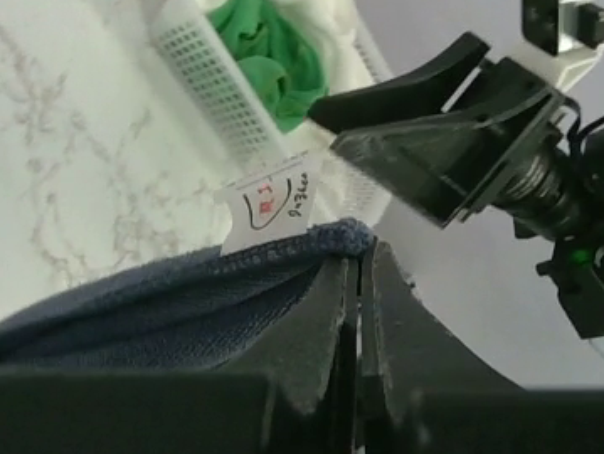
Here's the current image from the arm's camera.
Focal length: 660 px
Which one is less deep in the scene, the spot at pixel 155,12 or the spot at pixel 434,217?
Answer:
That would be the spot at pixel 434,217.
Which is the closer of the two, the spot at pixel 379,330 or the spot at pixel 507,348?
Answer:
The spot at pixel 379,330 sits closer.
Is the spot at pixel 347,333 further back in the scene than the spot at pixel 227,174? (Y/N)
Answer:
N.
